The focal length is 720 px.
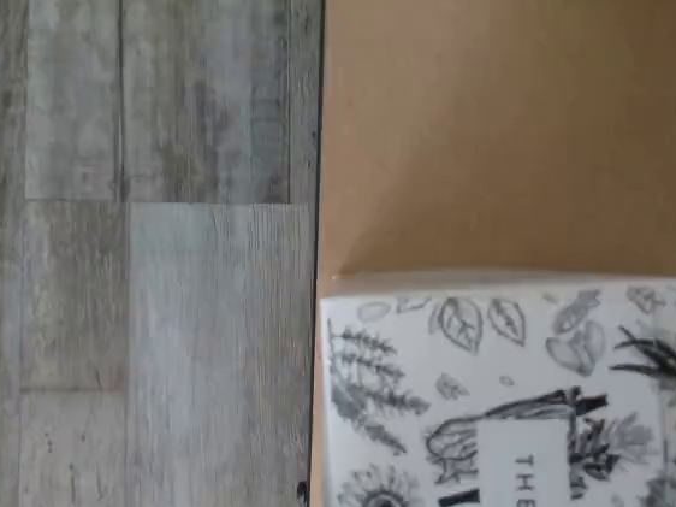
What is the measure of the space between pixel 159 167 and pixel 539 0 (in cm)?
20.0

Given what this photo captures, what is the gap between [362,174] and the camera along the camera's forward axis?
0.302 meters

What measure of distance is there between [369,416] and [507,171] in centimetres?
20.3

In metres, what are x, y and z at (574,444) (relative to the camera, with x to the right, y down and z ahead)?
(0.038, 0.031, 0.117)

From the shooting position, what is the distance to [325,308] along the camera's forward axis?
12.3cm

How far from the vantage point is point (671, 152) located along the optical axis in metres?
0.302

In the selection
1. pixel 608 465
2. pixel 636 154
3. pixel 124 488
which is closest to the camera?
pixel 608 465

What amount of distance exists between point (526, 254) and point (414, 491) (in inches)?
7.82

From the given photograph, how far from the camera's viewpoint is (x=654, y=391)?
0.389ft

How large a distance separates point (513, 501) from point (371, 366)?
0.102ft

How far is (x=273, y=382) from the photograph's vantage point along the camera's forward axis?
375 millimetres

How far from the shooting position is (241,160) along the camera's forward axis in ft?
1.234

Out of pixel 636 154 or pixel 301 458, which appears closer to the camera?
pixel 636 154

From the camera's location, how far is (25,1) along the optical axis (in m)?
0.376

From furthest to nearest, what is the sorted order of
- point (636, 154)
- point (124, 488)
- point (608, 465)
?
point (124, 488)
point (636, 154)
point (608, 465)

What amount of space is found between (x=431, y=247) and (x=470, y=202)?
0.025 meters

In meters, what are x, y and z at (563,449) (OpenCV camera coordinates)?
(0.036, 0.032, 0.117)

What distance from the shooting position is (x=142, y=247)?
0.374m

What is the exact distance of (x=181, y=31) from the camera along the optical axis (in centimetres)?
37.7

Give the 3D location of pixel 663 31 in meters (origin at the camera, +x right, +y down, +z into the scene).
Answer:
(0.136, -0.092, 0.303)

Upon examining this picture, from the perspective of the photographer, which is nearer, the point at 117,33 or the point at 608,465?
the point at 608,465

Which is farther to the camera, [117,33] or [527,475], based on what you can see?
[117,33]

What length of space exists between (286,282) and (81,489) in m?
0.147
